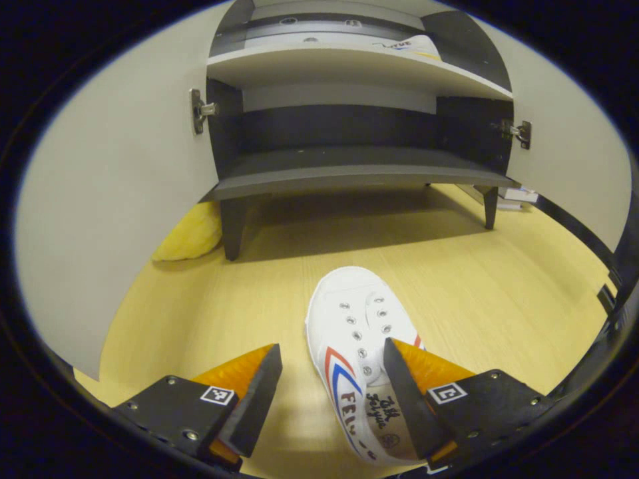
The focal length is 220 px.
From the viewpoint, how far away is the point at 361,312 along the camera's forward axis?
0.17 metres

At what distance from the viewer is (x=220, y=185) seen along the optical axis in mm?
233

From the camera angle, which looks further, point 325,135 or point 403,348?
point 325,135

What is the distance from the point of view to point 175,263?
0.31 meters

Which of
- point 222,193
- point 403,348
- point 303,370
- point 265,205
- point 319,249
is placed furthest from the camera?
point 265,205

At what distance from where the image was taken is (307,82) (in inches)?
12.45

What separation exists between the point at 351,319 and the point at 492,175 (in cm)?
32.2

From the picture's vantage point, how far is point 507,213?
1.143ft

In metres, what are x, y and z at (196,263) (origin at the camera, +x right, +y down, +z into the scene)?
(-0.202, 0.044, 0.303)

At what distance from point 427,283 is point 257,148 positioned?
0.43 metres

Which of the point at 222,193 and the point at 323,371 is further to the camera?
the point at 222,193

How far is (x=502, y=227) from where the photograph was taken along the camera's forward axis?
0.31 meters

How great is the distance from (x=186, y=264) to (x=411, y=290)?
341mm

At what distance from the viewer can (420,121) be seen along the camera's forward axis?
1.256ft

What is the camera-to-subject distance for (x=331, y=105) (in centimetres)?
36.0

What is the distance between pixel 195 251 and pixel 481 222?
1.702ft

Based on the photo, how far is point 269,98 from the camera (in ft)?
1.10

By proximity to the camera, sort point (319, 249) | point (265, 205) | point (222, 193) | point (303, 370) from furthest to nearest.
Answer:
point (265, 205)
point (319, 249)
point (222, 193)
point (303, 370)

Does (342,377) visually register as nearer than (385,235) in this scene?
Yes

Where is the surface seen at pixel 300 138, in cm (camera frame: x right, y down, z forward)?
(-4.3, -24.6, 40.5)

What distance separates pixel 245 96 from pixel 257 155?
0.16m

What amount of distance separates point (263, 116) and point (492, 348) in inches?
22.22

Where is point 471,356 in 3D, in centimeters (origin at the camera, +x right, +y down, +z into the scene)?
(14.7, 13.1, 13.6)
